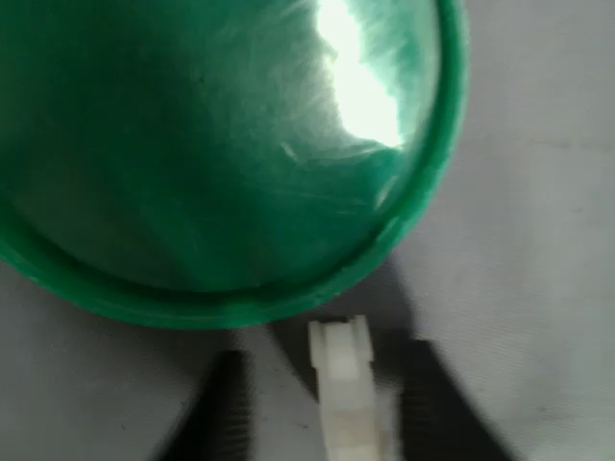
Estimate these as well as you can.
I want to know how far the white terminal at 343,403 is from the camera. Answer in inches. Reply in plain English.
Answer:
As far as I can tell, the white terminal at 343,403 is 3.9in from the camera.
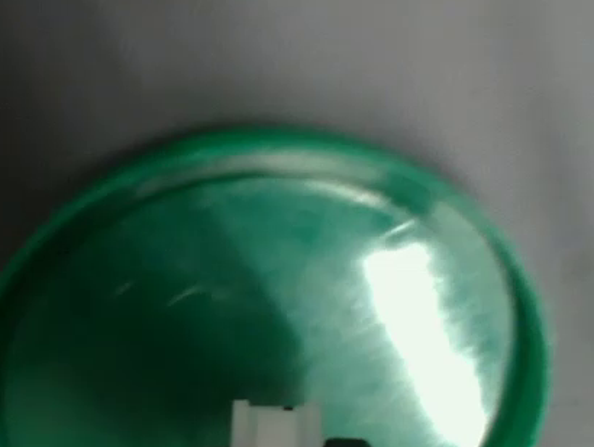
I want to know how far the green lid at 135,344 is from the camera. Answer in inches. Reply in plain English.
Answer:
As far as I can tell, the green lid at 135,344 is 4.7in from the camera.
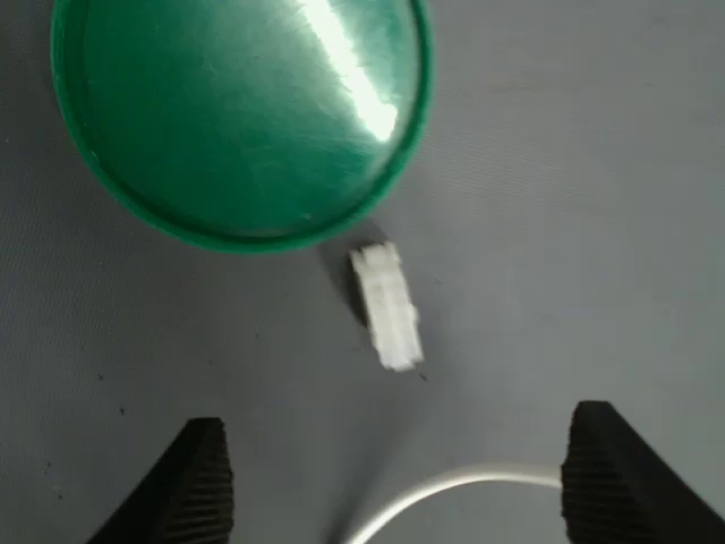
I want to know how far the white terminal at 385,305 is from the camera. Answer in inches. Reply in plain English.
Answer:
As far as I can tell, the white terminal at 385,305 is 6.7in from the camera.
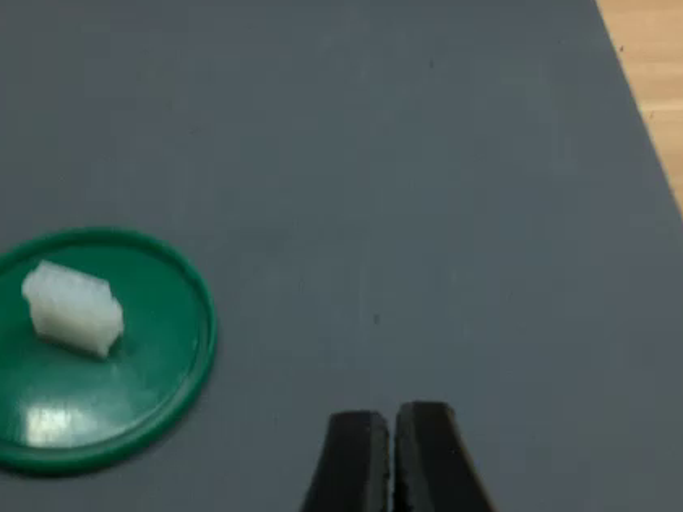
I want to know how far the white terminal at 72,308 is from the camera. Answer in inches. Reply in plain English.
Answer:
As far as I can tell, the white terminal at 72,308 is 11.7in from the camera.
